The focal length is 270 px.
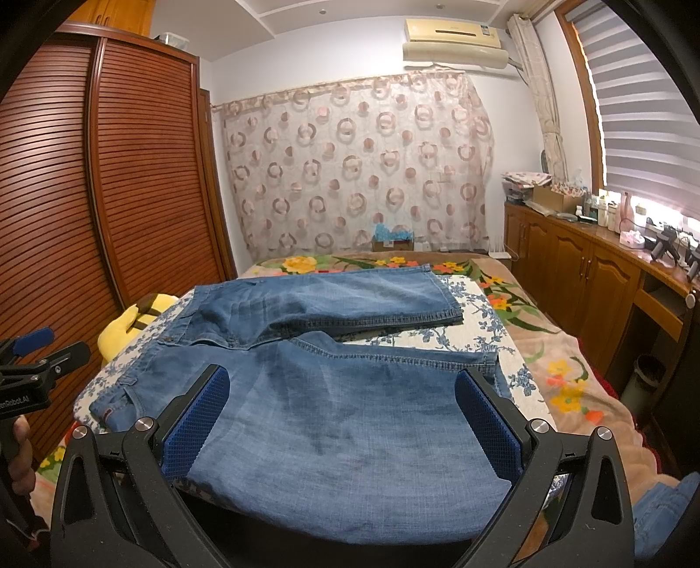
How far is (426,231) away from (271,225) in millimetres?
1344

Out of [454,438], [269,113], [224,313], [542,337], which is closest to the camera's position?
[454,438]

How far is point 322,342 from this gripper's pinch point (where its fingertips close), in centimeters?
23.4

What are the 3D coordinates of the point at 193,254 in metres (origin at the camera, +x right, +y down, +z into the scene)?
(-0.759, -0.180, 1.214)

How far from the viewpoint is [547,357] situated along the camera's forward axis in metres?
0.590

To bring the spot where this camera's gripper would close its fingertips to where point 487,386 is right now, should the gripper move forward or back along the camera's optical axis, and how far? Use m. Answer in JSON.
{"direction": "back", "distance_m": 0.044}

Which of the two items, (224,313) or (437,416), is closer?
(437,416)

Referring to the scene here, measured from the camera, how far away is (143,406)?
257 millimetres

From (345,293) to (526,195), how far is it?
186.9 cm

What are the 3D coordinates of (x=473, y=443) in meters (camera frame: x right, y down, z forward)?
(0.122, 0.144, 0.200)

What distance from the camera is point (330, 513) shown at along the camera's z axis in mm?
155

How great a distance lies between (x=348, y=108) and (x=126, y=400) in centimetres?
226.0

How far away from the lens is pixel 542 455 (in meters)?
0.047

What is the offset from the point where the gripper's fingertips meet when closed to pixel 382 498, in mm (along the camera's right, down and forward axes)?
(31, 131, 37)

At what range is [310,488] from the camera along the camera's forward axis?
0.584 ft

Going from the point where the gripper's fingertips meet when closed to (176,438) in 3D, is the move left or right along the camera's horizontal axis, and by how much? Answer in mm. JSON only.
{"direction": "left", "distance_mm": 52}

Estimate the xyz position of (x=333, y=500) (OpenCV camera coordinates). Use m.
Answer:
(-0.008, 0.169, 0.168)

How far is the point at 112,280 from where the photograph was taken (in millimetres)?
729

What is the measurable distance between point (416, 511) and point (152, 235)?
4.053ft

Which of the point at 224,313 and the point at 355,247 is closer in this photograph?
the point at 224,313

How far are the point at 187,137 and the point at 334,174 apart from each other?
1.242 meters

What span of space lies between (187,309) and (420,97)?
217.2 cm

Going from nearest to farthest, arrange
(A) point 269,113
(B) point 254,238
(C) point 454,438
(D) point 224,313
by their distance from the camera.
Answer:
1. (C) point 454,438
2. (D) point 224,313
3. (A) point 269,113
4. (B) point 254,238

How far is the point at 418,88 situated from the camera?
1639 mm

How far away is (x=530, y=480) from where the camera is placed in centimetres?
4.0

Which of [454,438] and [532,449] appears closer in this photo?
[532,449]

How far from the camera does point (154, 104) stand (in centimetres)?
78.2
